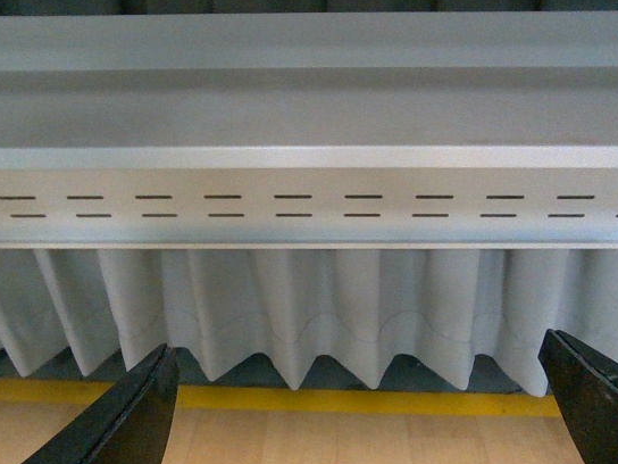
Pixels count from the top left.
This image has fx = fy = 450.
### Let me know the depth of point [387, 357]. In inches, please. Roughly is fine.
Approx. 30 inches.

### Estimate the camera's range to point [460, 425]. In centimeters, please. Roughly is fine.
Approx. 76 centimeters.

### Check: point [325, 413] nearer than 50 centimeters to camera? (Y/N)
N.

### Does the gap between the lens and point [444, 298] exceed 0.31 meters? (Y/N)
Y.

